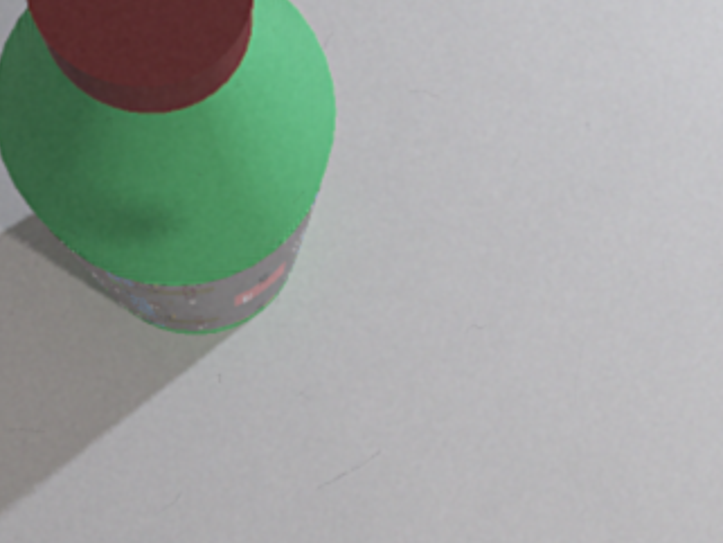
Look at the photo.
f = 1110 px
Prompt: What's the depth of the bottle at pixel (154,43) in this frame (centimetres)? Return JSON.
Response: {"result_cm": 15.1}

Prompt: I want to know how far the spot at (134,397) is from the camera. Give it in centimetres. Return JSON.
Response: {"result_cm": 34.0}

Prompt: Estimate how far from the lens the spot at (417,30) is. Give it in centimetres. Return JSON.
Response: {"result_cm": 36.6}

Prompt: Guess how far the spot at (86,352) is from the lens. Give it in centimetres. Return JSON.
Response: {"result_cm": 34.1}

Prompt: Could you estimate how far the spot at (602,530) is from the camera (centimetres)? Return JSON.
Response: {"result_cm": 35.0}

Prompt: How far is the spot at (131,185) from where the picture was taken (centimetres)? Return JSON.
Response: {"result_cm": 18.6}

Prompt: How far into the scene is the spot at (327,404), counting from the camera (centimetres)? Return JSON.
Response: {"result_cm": 34.6}

